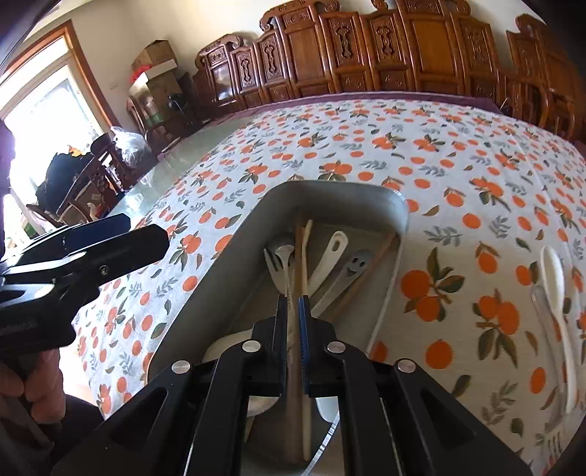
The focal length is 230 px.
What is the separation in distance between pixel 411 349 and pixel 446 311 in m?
0.040

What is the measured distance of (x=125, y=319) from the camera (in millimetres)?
229

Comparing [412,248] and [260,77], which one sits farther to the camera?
[260,77]

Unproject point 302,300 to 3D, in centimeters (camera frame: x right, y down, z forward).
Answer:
(0.5, 2.8, 11.5)

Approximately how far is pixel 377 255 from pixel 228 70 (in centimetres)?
172.7

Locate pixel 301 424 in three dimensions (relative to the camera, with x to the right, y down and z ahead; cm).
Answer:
(0.7, 11.5, 11.4)

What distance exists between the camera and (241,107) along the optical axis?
1.381 meters

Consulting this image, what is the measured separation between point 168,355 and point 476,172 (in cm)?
37.5

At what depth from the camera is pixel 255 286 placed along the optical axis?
0.200 meters

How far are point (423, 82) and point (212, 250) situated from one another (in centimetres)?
118.2

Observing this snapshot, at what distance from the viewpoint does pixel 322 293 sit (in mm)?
176

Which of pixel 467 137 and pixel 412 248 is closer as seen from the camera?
pixel 412 248

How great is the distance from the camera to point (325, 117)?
443 mm

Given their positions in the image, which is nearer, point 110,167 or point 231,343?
point 231,343

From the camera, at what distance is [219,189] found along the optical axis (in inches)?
13.98

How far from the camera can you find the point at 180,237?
300 millimetres

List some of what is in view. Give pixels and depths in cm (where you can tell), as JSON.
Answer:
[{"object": "white ceramic spoon", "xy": [552, 282]}, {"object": "metal spoon", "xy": [286, 252], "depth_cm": 18.8}, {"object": "grey metal tray", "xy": [329, 187], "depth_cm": 18.5}, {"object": "smiley-faced spoon", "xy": [353, 265], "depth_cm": 18.0}]

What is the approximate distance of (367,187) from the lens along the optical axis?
165 mm
